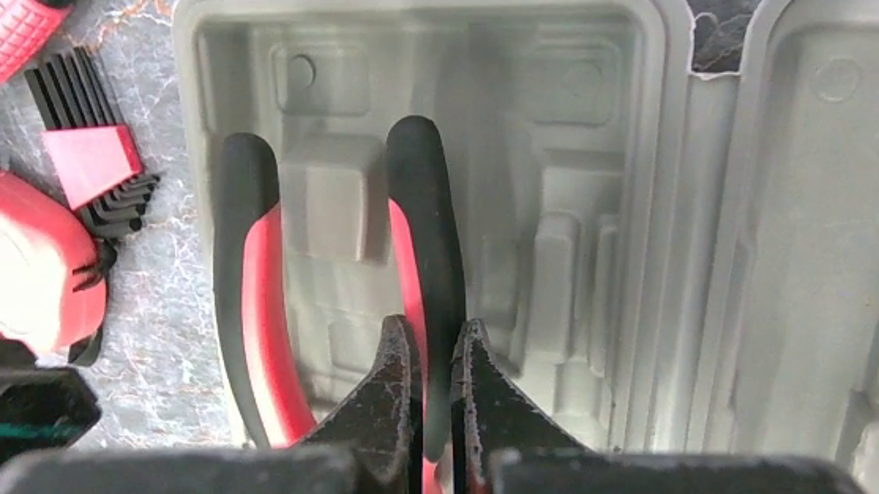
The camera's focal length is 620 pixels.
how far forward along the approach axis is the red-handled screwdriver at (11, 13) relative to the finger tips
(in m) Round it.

0.09 m from the fingertips.

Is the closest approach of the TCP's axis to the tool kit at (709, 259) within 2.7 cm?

No.

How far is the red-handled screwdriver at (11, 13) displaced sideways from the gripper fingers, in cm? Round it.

About 13 cm left.

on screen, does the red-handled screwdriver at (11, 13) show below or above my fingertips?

In the camera image, the red-handled screwdriver at (11, 13) is above the fingertips.

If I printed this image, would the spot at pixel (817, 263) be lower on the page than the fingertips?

No.

